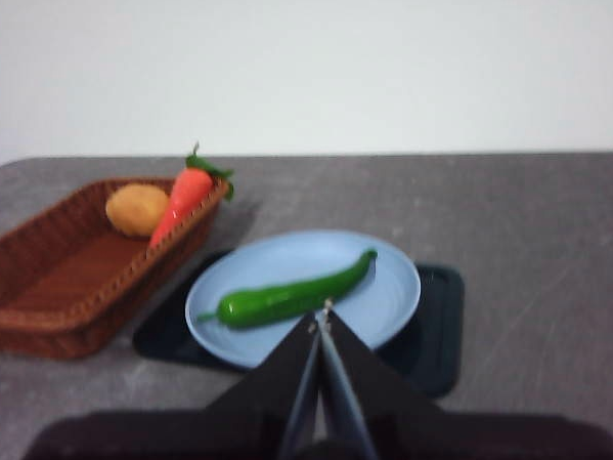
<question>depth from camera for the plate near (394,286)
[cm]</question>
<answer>40.0cm</answer>
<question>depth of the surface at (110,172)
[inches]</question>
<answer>32.0in</answer>
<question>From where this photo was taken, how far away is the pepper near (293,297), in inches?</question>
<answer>14.8in</answer>
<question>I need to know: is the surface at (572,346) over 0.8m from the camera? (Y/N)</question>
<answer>N</answer>
